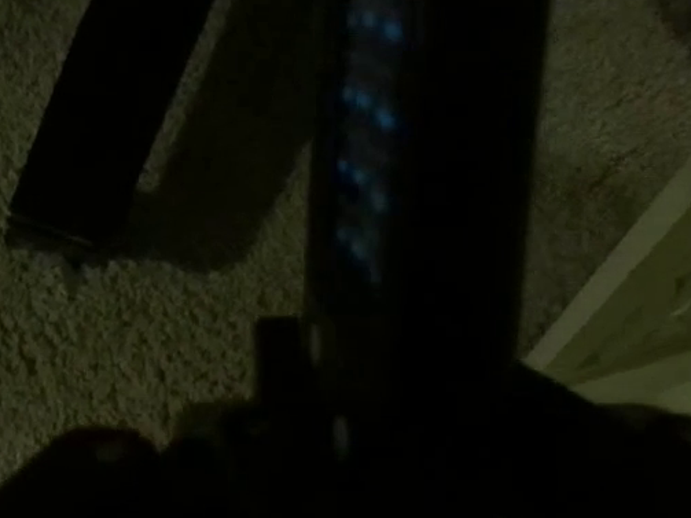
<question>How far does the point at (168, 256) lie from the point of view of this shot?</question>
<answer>approx. 73.7 cm</answer>
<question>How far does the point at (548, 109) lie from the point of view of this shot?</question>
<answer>approx. 80.2 cm</answer>
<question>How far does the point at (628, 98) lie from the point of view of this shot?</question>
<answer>approx. 80.9 cm</answer>
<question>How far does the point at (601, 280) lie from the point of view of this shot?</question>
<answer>approx. 46.9 cm</answer>
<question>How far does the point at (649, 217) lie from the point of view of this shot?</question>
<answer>approx. 41.1 cm</answer>
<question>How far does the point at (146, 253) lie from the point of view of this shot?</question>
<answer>approx. 73.6 cm</answer>
